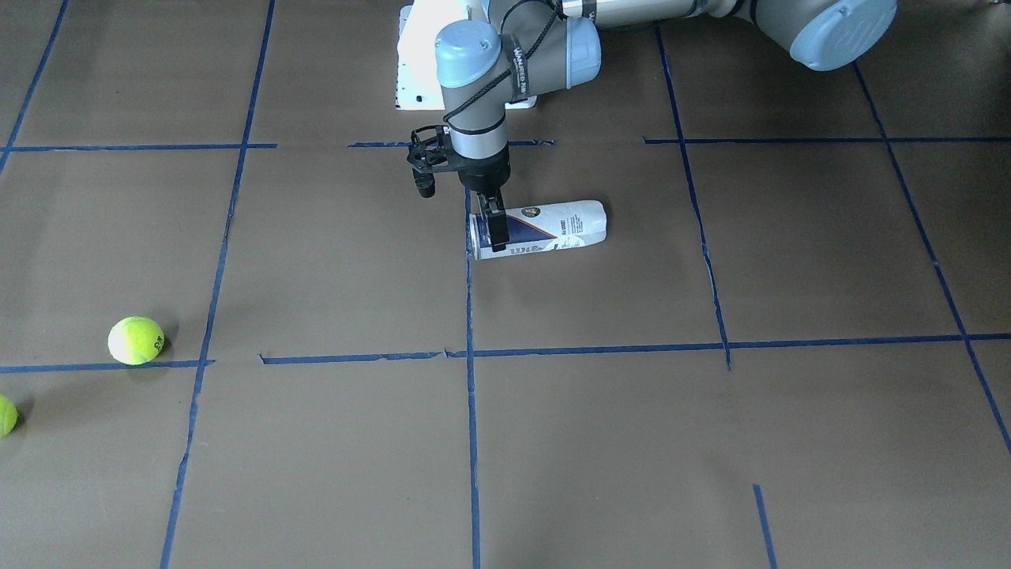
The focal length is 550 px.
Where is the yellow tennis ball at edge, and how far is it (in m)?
(9, 412), 0.740 m
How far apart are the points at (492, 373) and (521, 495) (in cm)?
17.6
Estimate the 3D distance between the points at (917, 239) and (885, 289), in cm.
13.2
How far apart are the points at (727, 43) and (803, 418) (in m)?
0.769
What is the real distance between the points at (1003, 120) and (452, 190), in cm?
109.3
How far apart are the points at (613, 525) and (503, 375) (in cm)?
25.5
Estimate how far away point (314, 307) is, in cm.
85.0
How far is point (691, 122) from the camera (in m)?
1.037
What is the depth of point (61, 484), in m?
0.736
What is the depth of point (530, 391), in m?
0.812
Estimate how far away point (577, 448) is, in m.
0.782
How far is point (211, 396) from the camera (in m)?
0.789
